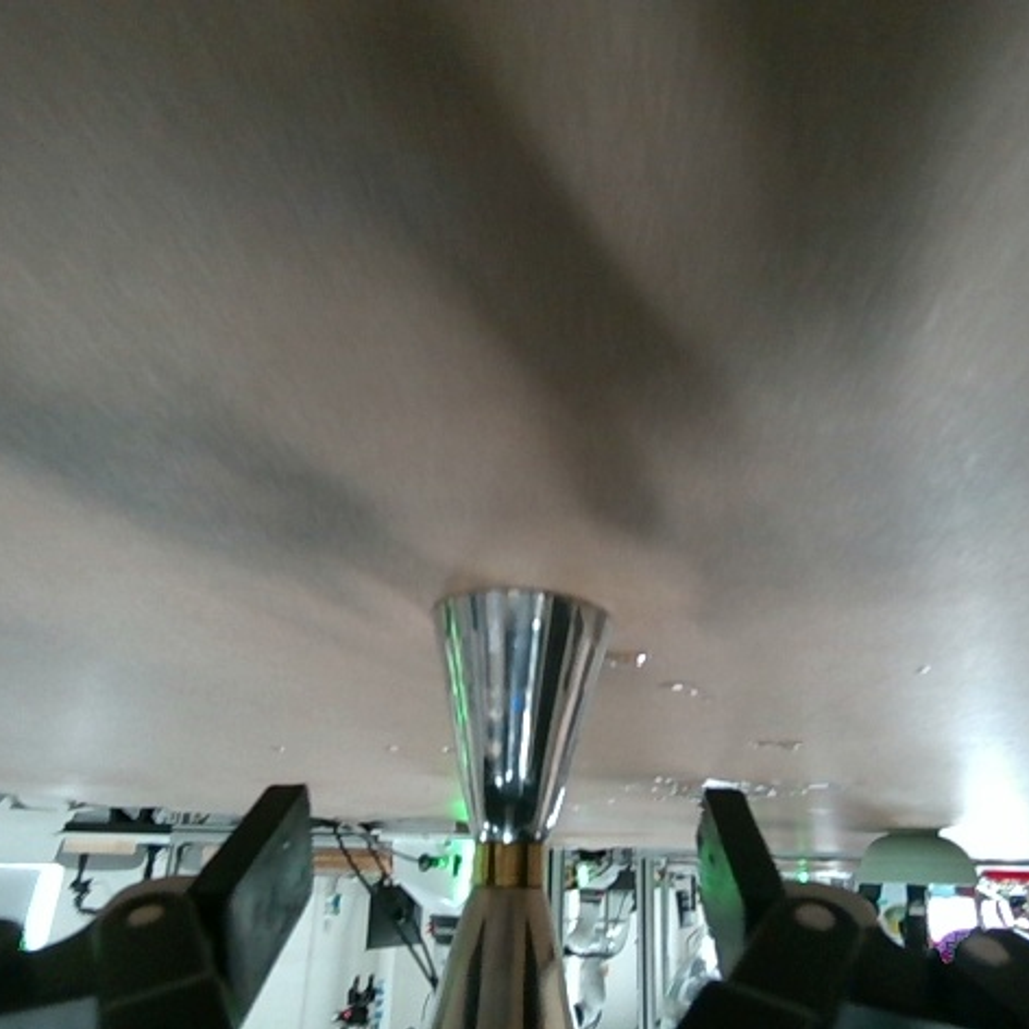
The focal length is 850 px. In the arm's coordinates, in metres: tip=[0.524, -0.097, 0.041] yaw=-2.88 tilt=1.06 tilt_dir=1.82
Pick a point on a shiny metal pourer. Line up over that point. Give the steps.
Shiny metal pourer: at (522, 648)
Going straight down, the gripper lands at: (503, 852)
Error right in the picture ≈ 0.003 m
Error up in the picture ≈ 0.006 m
Picture right, in the arm's axes = (cos(yaw), sin(yaw)) = (cos(-2.88), sin(-2.88)) = (-0.966, -0.259)
Picture up, in the arm's axes = (-sin(yaw), cos(yaw)) = (0.259, -0.966)
Move = error right * picture right + error up * picture up = 0.003 * (-0.966, -0.259) + 0.006 * (0.259, -0.966) = (-0.001, -0.007) m
Goal = tip + move = (0.524, -0.097) + (-0.001, -0.007) = (0.523, -0.104) m
Distance to move = sqrt((-0.001)^2 + (-0.007)^2) = 0.007 m
Lined up before moving (within 0.02 m)? 0.007 < 0.02, so yes
